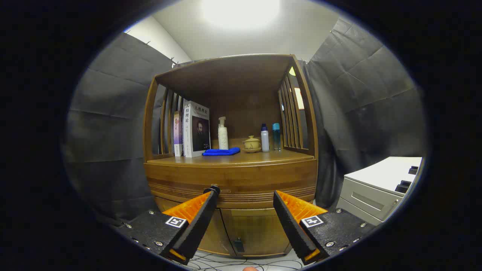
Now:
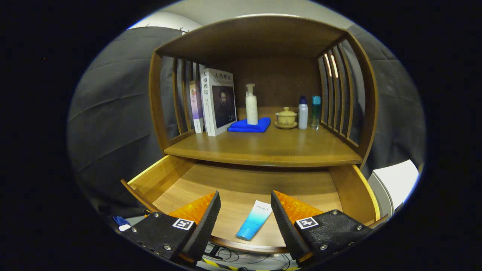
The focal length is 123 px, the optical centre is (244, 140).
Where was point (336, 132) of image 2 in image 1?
[294, 148]
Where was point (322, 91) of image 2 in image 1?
[282, 118]
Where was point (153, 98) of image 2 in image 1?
[147, 117]
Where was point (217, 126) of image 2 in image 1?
[194, 150]
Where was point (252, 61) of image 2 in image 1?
[225, 98]
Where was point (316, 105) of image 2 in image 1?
[276, 131]
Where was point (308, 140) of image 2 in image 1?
[268, 155]
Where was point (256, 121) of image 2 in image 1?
[227, 148]
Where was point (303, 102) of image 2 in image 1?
[264, 129]
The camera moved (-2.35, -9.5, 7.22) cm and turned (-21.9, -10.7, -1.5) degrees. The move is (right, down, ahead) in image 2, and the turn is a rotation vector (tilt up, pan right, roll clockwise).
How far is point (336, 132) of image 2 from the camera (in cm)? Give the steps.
Same point in image 1: (294, 148)
Lens distortion: too large to triangulate
Depth by eye ~ 33.2 cm
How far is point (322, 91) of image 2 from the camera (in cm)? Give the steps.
Same point in image 1: (282, 118)
Lens distortion: too large to triangulate
Depth by eye ~ 41.3 cm
